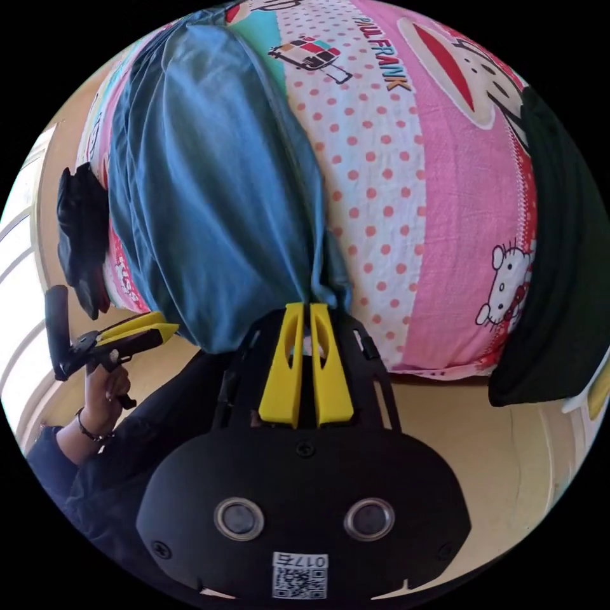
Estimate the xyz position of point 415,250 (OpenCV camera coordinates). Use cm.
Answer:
(8.6, -5.0, 12.1)

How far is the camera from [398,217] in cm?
11.3

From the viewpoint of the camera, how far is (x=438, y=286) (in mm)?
128

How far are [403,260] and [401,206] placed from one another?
0.140 ft

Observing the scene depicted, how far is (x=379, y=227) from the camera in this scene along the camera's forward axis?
0.400ft

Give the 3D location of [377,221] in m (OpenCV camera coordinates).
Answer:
(0.054, -0.070, 0.120)

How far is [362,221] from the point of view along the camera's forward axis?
0.12 meters

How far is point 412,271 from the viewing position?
130 millimetres

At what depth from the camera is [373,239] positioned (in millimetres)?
128

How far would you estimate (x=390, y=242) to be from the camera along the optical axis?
0.12 m

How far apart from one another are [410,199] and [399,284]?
0.230 ft

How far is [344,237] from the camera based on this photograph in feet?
0.44

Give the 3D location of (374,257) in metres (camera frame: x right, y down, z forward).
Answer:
(0.055, -0.045, 0.135)

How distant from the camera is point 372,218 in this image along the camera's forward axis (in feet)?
0.39
